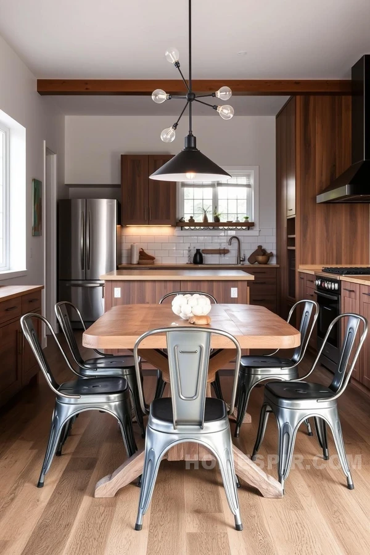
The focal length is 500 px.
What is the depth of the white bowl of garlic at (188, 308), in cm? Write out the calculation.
Edges: (171, 307), (211, 306)
Actual size ≈ 20.9 cm
Size in the image = √((211 − 171)² + (307 − 306)²) = 40 px
Depth = focal length × actual size ÷ size in the image = 500 × 20.9 ÷ 40 = 261.2 cm
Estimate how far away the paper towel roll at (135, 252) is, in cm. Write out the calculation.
Edges: (135, 243), (135, 264)
Actual size ≈ 29.8 cm
Size in the image = 264 − 243 = 21 px
Depth = focal length × actual size ÷ size in the image = 500 × 29.8 ÷ 21 = 709.5 cm
